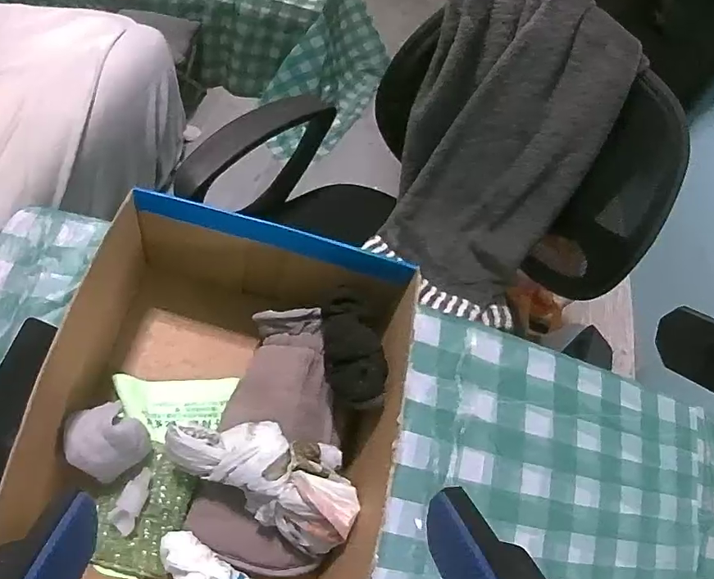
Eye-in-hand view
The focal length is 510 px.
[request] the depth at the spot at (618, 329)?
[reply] about 1.022 m
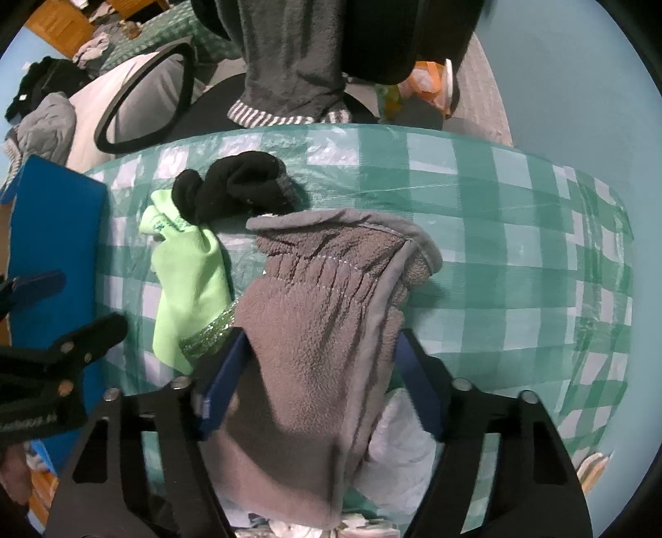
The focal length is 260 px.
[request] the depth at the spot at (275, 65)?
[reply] about 0.351 m
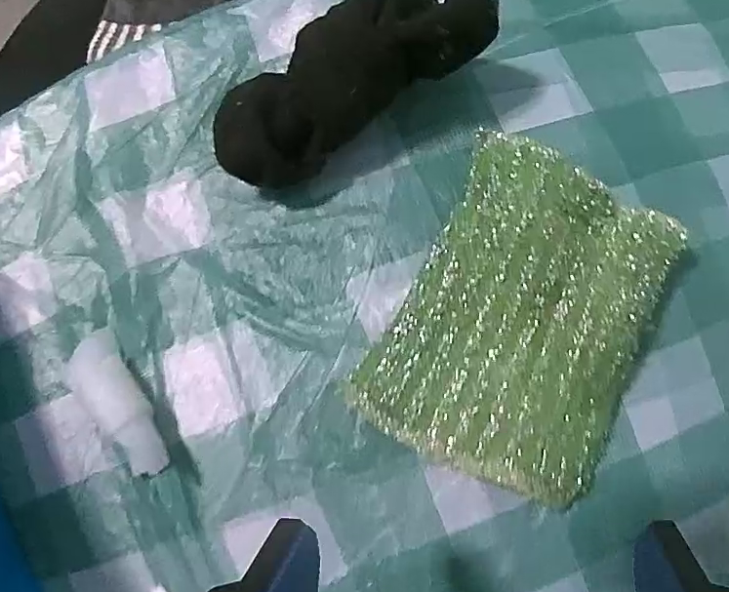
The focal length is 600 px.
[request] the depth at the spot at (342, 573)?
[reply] about 0.176 m
